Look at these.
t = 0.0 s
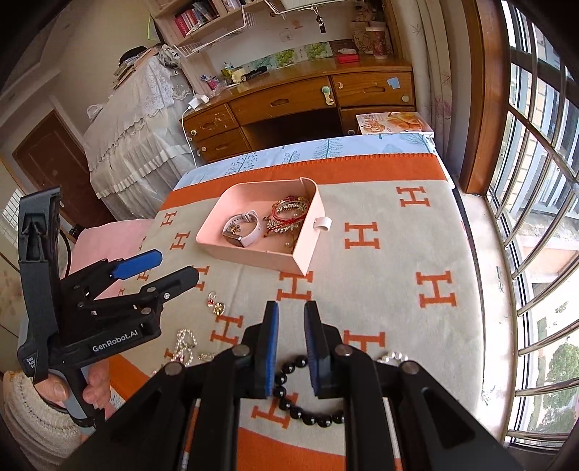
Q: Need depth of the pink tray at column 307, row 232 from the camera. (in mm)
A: about 272 mm
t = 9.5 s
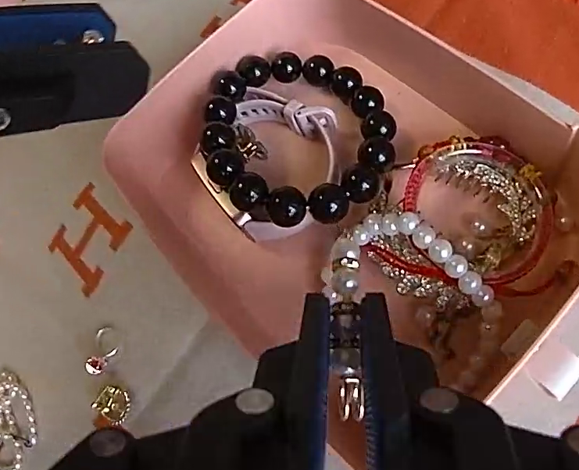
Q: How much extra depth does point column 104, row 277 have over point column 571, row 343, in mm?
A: about 69 mm
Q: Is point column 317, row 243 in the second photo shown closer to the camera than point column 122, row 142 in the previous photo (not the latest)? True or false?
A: true
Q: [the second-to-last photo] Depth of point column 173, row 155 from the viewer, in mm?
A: about 1110 mm
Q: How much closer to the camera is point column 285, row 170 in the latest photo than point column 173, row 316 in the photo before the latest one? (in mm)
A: 102 mm
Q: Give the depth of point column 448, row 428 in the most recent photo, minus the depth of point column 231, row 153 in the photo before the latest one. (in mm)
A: -1066 mm
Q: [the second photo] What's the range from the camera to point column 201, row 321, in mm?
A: about 205 mm
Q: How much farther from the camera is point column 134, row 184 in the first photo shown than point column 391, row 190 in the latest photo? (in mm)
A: 1144 mm
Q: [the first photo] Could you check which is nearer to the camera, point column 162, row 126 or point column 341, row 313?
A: point column 341, row 313
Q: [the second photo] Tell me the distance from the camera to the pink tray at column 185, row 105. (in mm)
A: about 210 mm
